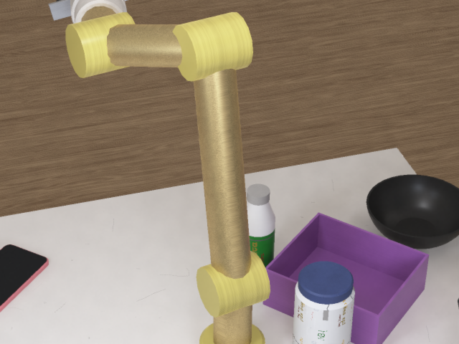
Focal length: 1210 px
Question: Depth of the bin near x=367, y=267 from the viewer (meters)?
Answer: 1.66 m.

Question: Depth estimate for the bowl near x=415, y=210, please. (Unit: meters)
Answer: 1.76 m.

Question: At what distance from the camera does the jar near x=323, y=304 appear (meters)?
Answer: 1.44 m.

